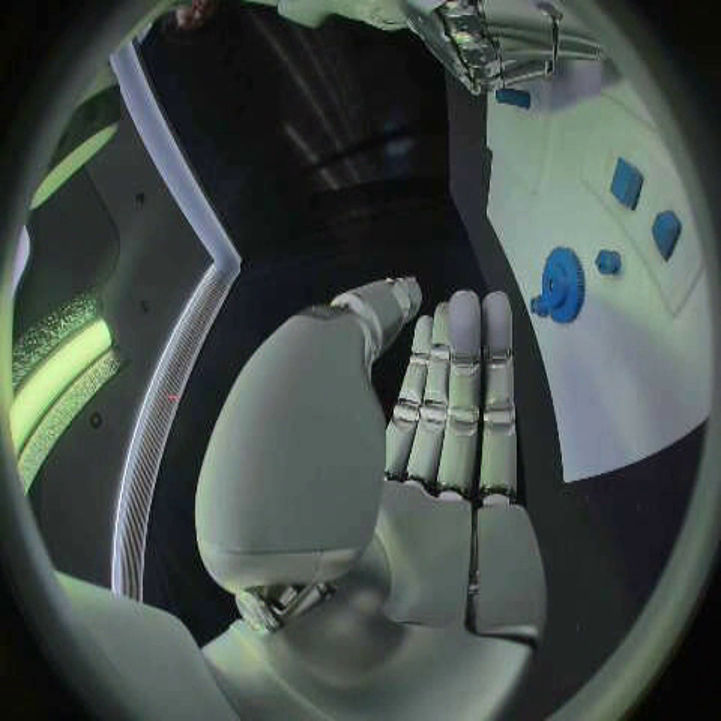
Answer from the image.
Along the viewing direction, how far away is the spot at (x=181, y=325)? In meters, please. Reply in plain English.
0.950 m, roughly.
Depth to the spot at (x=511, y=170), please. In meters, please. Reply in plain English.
Depth: 0.190 m.
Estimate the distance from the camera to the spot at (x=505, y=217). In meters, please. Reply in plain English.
Close to 0.250 m.
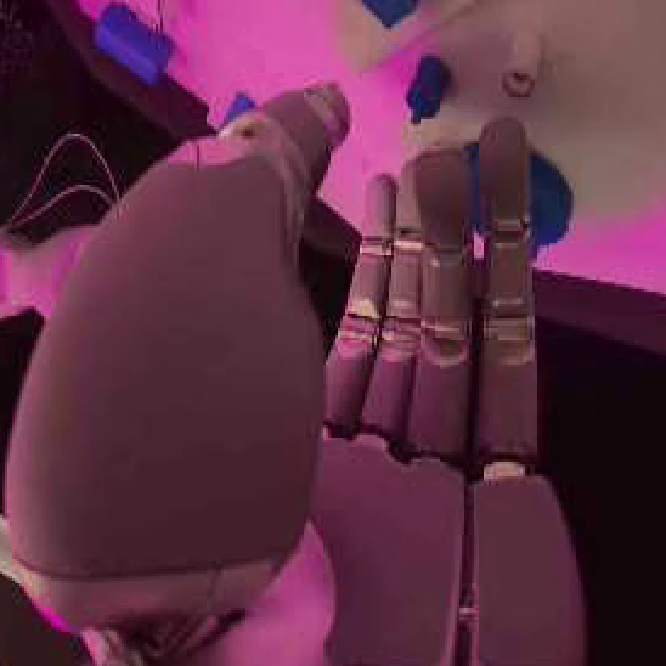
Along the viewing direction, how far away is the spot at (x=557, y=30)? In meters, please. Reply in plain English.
0.065 m, roughly.
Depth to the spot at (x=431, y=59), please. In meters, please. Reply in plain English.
Depth: 0.101 m.
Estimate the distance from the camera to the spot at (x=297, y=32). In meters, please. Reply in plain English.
Close to 0.119 m.
